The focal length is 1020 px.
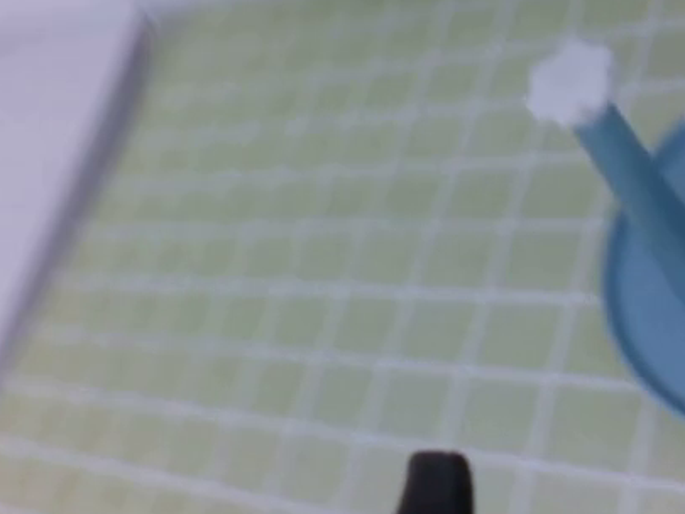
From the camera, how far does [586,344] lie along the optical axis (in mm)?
461

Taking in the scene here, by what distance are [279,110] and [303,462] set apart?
0.27 meters

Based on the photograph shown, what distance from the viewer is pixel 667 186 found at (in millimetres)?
401

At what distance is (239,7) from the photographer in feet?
2.63

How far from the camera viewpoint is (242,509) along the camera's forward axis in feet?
1.76

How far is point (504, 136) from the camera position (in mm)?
561

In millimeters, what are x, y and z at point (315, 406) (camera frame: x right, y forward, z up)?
(-14, 543, -80)

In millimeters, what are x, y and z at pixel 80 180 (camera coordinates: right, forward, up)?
(-200, 787, 59)

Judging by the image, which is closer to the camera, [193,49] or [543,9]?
[543,9]

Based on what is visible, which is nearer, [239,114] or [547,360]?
[547,360]

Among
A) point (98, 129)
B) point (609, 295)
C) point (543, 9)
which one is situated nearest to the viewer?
point (609, 295)

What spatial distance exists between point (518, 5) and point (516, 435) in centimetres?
27.8

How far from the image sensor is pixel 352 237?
1.945 ft

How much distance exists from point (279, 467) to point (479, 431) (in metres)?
0.12

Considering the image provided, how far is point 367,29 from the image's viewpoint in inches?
27.04

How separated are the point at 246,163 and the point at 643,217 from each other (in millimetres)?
350

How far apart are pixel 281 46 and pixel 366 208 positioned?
19.6 centimetres

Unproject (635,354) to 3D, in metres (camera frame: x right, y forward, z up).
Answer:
(0.126, 0.440, -0.042)

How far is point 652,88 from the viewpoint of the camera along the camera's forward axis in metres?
0.52

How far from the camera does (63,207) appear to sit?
777mm

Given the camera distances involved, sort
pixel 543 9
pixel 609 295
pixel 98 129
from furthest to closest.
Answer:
pixel 98 129
pixel 543 9
pixel 609 295

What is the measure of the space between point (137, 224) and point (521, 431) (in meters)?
0.37

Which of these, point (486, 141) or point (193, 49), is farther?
point (193, 49)
